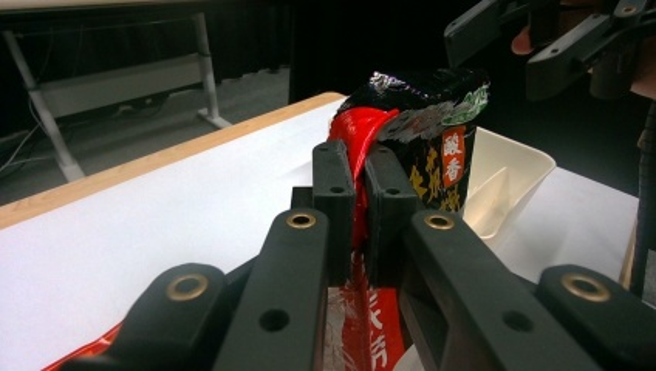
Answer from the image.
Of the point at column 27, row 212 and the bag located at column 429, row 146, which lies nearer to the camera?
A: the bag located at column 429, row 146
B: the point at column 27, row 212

A: the bag located at column 429, row 146

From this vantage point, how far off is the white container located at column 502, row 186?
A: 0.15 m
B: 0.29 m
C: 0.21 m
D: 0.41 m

D: 0.41 m

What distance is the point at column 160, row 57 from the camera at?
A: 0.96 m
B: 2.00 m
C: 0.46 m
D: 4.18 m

B: 2.00 m

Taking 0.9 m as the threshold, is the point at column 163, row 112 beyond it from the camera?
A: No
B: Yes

B: Yes

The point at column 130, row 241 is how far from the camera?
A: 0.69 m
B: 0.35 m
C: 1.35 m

B: 0.35 m

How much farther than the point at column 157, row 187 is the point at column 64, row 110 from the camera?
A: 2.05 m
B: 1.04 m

B: 1.04 m

